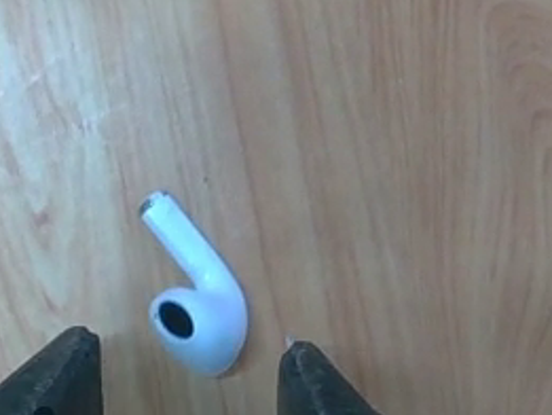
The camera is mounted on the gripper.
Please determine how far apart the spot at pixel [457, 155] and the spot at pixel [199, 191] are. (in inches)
about 1.8in
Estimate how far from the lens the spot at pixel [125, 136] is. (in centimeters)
about 15.9cm
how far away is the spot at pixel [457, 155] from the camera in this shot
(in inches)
about 6.4in
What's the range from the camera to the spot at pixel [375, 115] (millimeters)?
about 161mm
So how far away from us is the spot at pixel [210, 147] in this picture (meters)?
about 0.160m
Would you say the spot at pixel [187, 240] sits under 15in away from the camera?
yes
